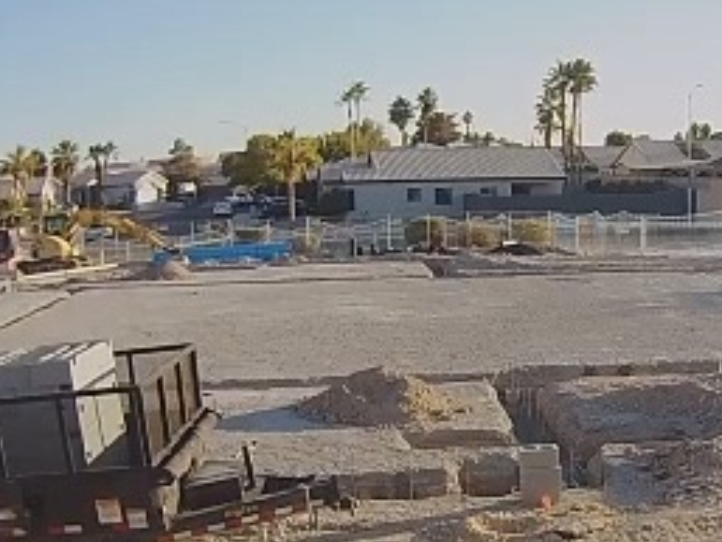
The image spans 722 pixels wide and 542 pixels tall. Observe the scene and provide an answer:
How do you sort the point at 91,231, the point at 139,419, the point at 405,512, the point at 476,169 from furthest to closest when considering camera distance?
the point at 476,169
the point at 91,231
the point at 405,512
the point at 139,419

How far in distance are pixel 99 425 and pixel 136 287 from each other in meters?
31.0

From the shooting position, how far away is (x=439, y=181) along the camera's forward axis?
71904 millimetres

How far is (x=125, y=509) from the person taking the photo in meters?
11.0

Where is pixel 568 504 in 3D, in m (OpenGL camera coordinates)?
(2.35, -2.65, -14.27)

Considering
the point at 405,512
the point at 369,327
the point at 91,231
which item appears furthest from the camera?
the point at 91,231

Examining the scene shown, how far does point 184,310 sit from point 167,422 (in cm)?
2315

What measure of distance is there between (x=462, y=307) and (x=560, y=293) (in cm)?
415

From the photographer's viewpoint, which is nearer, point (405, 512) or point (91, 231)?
point (405, 512)

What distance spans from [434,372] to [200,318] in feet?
37.5

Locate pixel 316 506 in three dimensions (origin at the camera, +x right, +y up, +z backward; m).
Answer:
(-0.47, -2.47, -13.49)

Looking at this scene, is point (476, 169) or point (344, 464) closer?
point (344, 464)

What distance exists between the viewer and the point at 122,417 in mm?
12217

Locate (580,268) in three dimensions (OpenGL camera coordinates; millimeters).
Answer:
(7527, 130, -43646)

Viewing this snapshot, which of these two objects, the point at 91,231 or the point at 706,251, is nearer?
the point at 706,251

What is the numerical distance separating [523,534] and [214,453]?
548 cm

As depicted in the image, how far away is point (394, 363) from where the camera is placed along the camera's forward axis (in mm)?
24340

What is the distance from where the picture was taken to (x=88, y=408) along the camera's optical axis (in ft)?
37.5

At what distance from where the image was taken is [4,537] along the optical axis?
1118cm

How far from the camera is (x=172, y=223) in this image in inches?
2951

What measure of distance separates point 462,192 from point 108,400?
60.2m

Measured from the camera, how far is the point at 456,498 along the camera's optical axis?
14703 millimetres

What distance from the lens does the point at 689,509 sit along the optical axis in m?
13.7
